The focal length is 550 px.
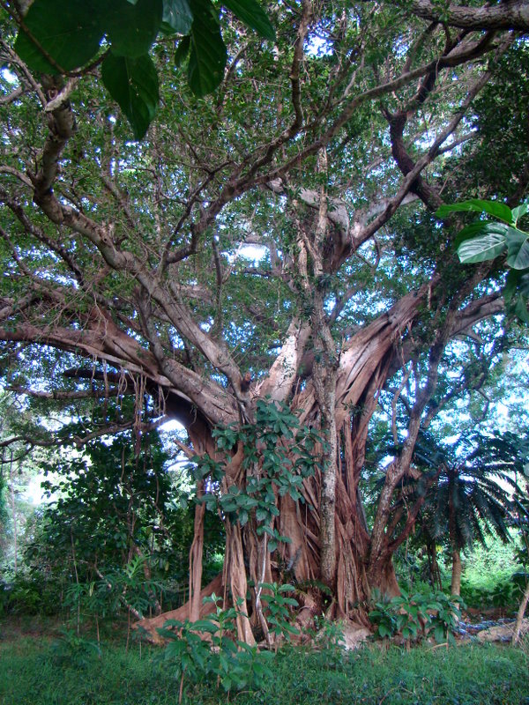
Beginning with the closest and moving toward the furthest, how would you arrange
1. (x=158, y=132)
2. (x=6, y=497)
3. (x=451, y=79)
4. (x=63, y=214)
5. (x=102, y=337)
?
(x=63, y=214) → (x=158, y=132) → (x=102, y=337) → (x=451, y=79) → (x=6, y=497)

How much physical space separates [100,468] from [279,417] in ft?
9.64

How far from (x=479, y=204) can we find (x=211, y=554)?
5879 mm

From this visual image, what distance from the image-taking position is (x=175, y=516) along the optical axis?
7043mm

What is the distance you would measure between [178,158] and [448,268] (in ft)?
11.2

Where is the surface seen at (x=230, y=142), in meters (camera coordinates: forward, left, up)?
(4.91, 0.30, 1.88)

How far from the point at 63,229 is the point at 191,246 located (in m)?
1.95

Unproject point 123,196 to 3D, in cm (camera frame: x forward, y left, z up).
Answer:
(518, 133, 148)

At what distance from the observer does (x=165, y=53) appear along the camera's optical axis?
174 inches

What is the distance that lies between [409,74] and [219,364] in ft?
10.4

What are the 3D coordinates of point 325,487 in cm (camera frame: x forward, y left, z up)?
(568, -63, -140)

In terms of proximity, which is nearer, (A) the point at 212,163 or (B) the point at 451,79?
(A) the point at 212,163

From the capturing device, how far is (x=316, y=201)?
285 inches

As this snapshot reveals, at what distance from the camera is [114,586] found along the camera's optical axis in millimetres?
4719

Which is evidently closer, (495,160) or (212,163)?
(212,163)

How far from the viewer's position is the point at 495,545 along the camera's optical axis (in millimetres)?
12469

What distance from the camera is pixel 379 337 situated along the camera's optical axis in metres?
7.44

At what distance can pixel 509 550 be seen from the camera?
12.6 meters

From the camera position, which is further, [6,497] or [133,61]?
[6,497]

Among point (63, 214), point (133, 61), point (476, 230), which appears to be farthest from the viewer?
point (63, 214)

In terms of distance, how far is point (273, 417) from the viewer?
5.27 meters

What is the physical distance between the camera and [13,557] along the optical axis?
12.8 meters

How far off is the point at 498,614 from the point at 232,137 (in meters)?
7.00
